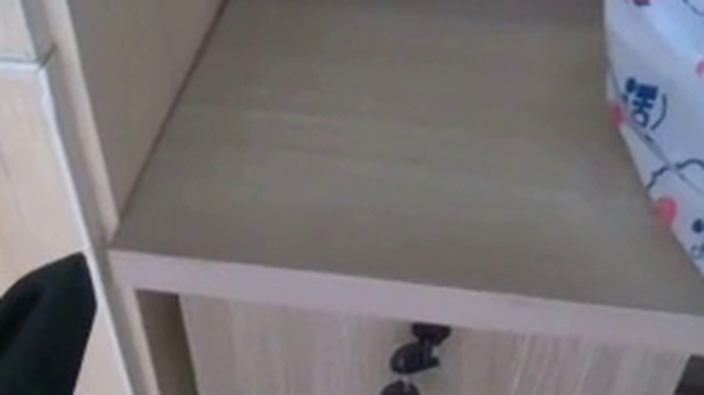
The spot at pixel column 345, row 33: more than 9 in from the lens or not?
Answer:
yes
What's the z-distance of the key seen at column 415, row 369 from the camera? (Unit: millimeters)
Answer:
around 467 mm
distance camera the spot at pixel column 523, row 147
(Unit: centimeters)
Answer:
around 51.9 cm
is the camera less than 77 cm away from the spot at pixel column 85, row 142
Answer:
yes
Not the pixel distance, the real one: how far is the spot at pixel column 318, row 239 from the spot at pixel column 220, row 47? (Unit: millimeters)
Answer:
around 183 mm
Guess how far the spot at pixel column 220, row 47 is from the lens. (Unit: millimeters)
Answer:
around 588 mm
